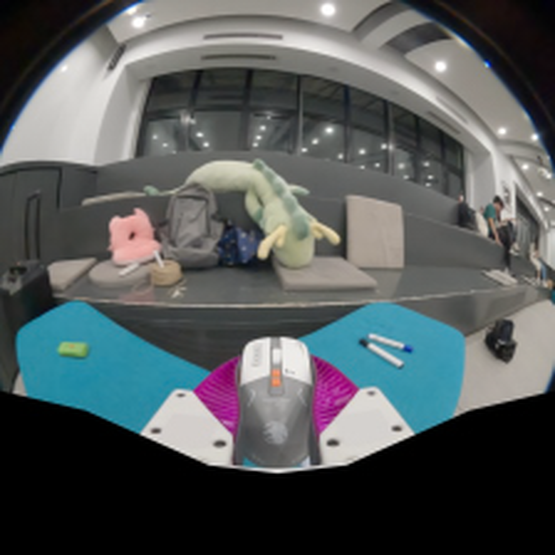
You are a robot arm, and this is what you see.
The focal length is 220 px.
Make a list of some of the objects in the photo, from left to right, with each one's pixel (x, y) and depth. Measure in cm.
gray seat cushion: [105, 273]; 79.5 cm
pink plush toy: [132, 239]; 102.6 cm
gray backpack: [192, 231]; 101.1 cm
dark blue bag: [236, 249]; 108.6 cm
green dragon plush toy: [291, 231]; 95.3 cm
gray seat cushion: [323, 273]; 102.3 cm
gray seat cushion: [375, 229]; 128.7 cm

